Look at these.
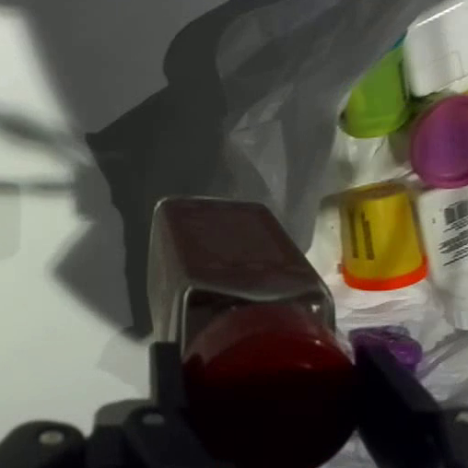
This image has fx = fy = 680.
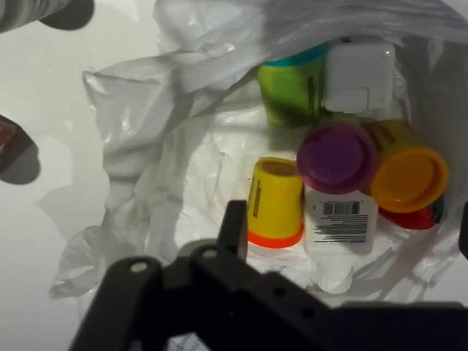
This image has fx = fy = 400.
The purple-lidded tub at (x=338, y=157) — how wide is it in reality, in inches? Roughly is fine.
2 inches

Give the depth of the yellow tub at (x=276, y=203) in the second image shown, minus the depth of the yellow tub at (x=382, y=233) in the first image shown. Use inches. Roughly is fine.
-4 inches

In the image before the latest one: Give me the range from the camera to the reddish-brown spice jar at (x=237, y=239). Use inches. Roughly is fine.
8 inches

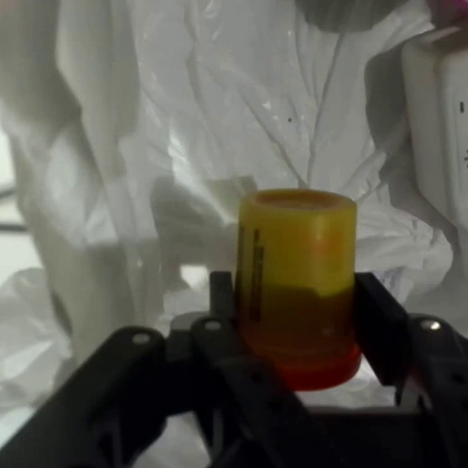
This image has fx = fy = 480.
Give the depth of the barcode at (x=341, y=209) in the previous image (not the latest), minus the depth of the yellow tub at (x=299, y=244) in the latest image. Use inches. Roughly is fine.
6 inches

